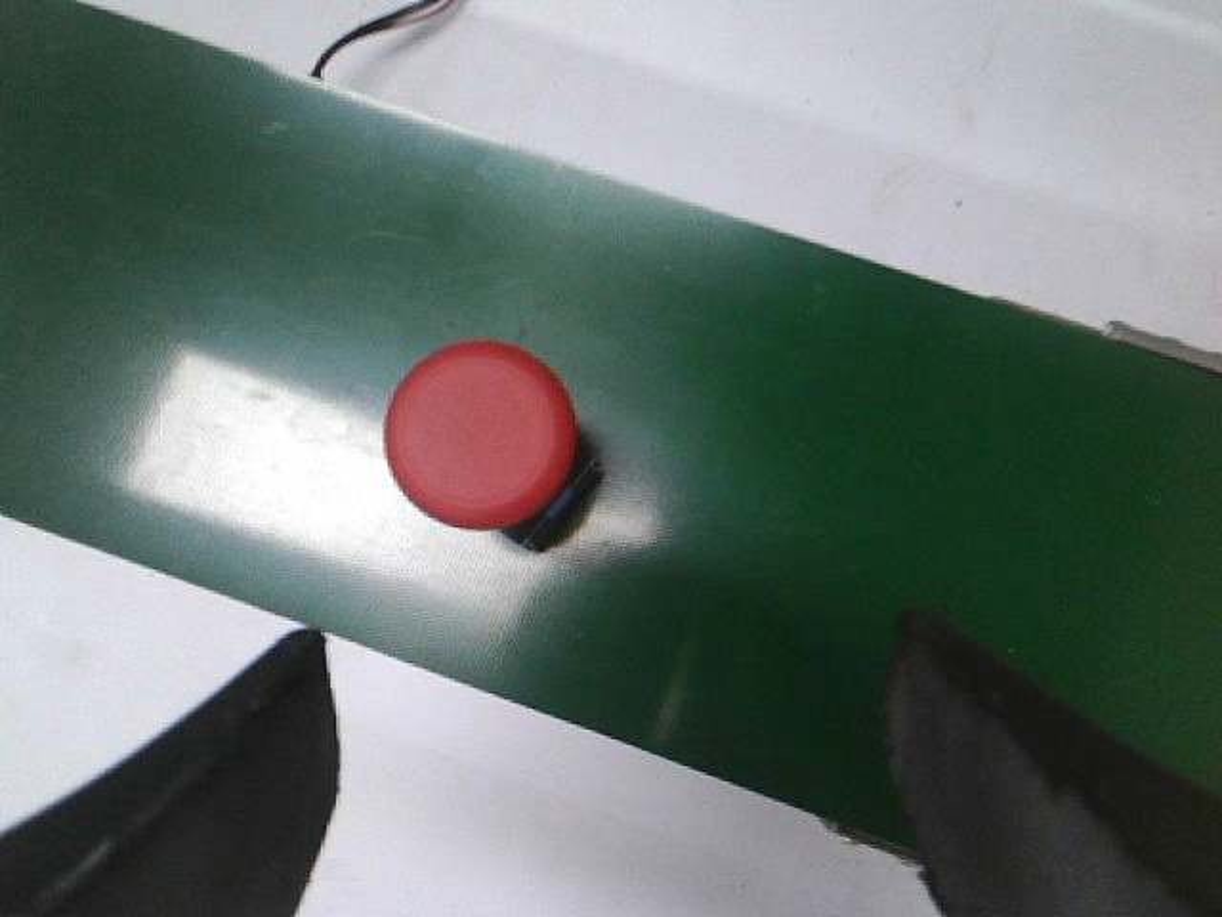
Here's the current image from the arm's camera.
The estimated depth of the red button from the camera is 159 mm.
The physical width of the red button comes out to 33 mm.
